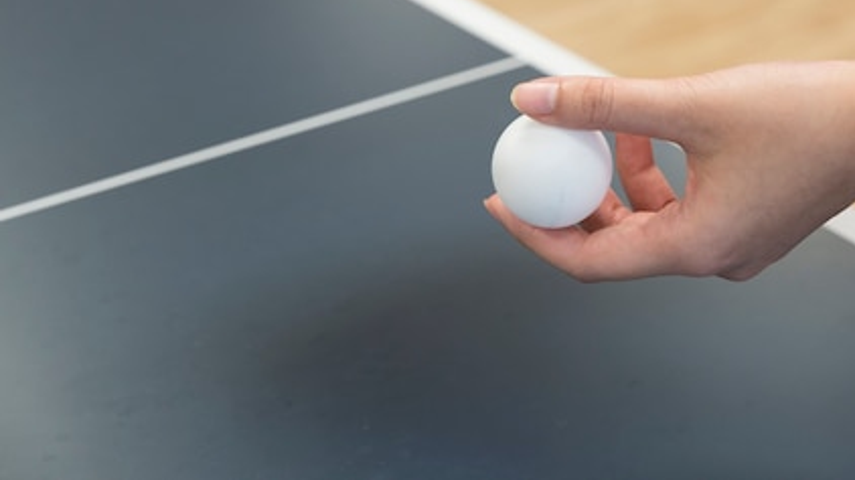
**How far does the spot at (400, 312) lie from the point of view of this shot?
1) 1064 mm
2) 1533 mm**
1

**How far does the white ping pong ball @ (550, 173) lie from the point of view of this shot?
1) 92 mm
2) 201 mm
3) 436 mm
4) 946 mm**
4

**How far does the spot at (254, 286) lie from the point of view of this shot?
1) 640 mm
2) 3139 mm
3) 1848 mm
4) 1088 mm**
4

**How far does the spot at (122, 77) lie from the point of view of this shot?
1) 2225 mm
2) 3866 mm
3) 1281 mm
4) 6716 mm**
3

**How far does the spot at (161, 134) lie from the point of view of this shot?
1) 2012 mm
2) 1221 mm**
2

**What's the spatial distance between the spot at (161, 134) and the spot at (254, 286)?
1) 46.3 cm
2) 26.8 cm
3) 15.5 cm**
3

